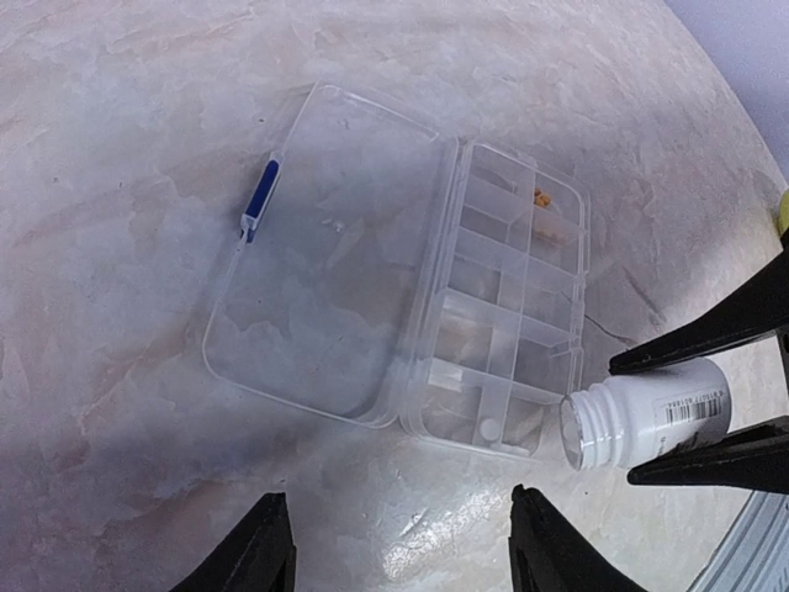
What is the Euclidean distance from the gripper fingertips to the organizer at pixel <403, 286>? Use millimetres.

About 90 millimetres from the organizer at pixel <403, 286>.

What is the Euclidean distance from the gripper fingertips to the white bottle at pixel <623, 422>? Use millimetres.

About 72 millimetres from the white bottle at pixel <623, 422>.

